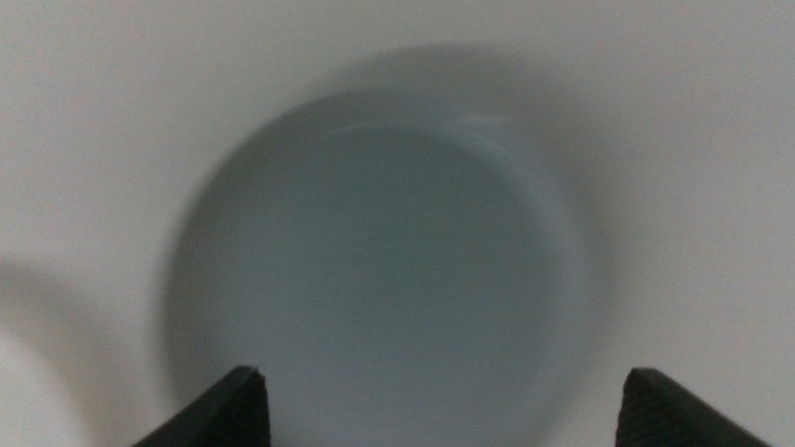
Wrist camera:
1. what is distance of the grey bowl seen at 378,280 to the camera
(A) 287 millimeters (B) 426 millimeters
A
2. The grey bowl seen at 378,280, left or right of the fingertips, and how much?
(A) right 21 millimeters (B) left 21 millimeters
B
